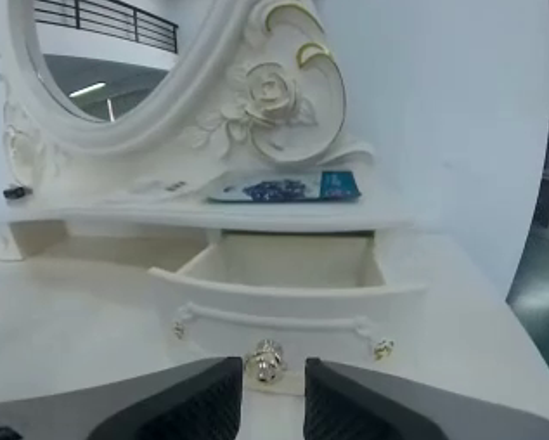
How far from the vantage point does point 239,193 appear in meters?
0.246

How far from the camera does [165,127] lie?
12.22 inches

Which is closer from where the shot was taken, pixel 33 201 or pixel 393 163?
pixel 393 163

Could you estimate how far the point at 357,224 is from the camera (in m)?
0.185

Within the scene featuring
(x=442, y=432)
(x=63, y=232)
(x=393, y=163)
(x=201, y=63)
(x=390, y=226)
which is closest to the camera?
(x=442, y=432)

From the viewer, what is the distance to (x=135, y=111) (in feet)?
1.008

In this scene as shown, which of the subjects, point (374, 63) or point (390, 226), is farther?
point (374, 63)

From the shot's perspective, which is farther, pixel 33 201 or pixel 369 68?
pixel 33 201

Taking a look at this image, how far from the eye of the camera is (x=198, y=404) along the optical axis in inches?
2.75

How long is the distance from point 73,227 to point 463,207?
0.647 m

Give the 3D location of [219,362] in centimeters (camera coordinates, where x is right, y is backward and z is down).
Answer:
(-2.2, -9.6, 5.7)

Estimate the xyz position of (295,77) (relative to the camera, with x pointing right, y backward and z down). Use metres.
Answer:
(0.023, -0.265, -0.156)

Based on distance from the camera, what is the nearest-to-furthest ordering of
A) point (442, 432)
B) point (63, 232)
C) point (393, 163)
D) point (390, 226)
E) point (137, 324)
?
point (442, 432) < point (390, 226) < point (137, 324) < point (393, 163) < point (63, 232)

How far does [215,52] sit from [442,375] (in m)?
0.368

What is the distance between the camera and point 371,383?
0.078m

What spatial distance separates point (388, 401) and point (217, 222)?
172 millimetres

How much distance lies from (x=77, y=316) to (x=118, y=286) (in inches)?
2.31

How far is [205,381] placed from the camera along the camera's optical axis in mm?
79

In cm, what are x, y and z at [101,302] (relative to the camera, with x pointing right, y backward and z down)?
(-19.2, -25.0, 9.0)

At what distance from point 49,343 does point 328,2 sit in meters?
0.474

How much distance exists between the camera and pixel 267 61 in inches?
10.39

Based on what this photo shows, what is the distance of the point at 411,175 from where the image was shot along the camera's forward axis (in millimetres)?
321

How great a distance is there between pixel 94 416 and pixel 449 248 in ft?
1.227
